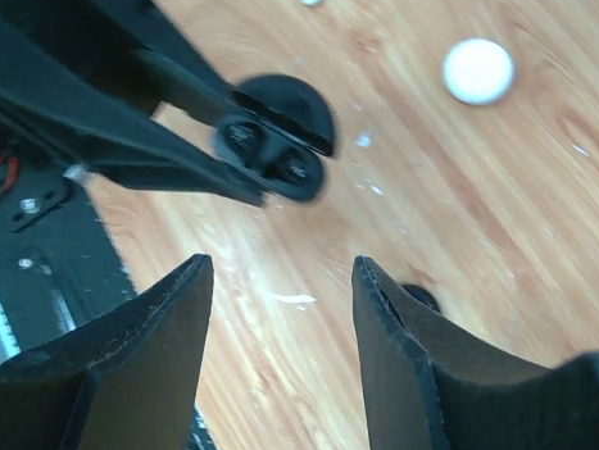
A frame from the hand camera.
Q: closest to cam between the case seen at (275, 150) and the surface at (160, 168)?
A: The case seen at (275, 150)
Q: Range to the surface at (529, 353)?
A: 35.1 centimetres
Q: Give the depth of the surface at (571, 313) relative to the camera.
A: 34.9 centimetres
